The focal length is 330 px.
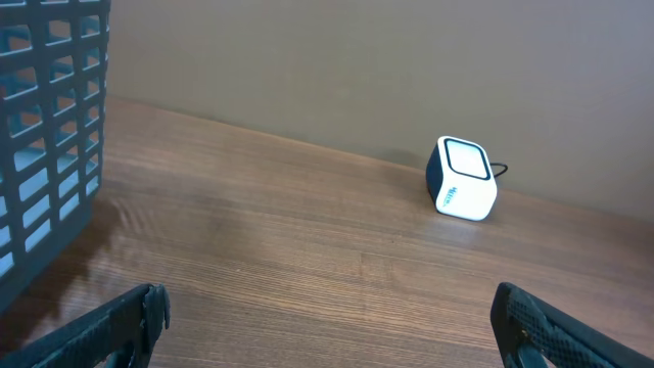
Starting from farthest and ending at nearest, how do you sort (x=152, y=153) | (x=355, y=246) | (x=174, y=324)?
1. (x=152, y=153)
2. (x=355, y=246)
3. (x=174, y=324)

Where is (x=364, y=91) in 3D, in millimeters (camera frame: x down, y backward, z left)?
(-167, -595, -64)

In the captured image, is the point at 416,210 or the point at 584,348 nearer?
the point at 584,348

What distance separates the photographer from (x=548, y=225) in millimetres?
577

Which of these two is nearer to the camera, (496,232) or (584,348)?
(584,348)

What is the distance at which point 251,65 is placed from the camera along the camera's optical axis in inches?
22.70

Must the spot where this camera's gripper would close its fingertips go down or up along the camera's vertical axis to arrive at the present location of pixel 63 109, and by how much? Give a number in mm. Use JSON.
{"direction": "up", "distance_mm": 86}

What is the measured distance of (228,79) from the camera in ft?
1.931

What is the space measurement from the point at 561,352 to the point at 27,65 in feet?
0.868

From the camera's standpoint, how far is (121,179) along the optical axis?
0.402 meters

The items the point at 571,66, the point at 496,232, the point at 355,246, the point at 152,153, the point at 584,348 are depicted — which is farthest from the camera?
the point at 571,66

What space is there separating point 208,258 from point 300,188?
18.6 cm

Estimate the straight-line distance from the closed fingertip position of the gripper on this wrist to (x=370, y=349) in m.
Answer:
0.224

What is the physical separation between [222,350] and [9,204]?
0.170m

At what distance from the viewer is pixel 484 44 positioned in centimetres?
54.7

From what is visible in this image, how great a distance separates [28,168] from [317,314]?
241mm

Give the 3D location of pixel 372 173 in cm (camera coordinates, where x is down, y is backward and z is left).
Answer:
(-2.0, -58.5, -7.7)

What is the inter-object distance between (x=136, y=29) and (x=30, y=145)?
425mm

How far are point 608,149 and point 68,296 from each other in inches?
33.40

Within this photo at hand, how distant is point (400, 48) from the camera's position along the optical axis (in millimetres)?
556

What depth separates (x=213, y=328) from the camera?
0.268 meters

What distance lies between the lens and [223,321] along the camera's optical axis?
0.902 feet

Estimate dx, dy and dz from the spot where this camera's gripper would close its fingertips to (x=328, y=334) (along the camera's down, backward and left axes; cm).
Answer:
(9.8, -19.4, -0.1)

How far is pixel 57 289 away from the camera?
0.263m

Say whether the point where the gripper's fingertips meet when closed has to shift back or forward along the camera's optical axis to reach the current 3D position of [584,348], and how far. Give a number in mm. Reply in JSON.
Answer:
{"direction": "back", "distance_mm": 33}

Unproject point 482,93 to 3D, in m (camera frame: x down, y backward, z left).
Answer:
(-0.162, -0.589, -0.275)

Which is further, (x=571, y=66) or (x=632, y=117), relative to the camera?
(x=632, y=117)
